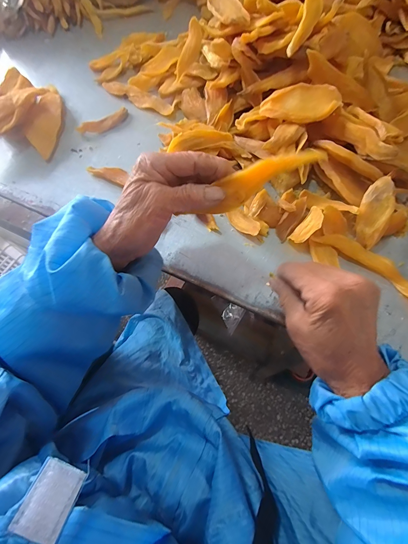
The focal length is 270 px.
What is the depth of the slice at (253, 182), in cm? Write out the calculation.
Edges: (205, 213), (324, 153)
Physical size ≈ 11.5 cm
Size in the image = √((324 − 205)² + (213 − 153)²) = 133 px
Distance from the camera = focal length × physical size / size in the image = 270 × 11.5 / 133 = 23.3 cm
